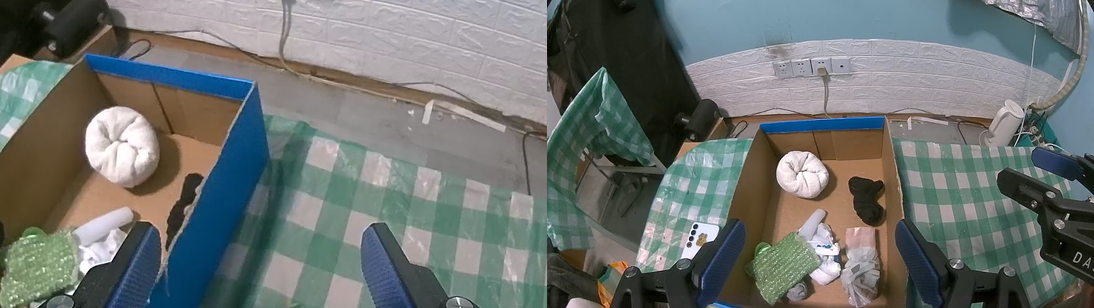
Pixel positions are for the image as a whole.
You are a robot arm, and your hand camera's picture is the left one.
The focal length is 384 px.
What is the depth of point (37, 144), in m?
0.365
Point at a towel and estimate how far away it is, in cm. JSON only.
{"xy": [122, 146], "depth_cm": 38.4}
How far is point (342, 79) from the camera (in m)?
0.999
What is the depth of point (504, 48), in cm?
72.8
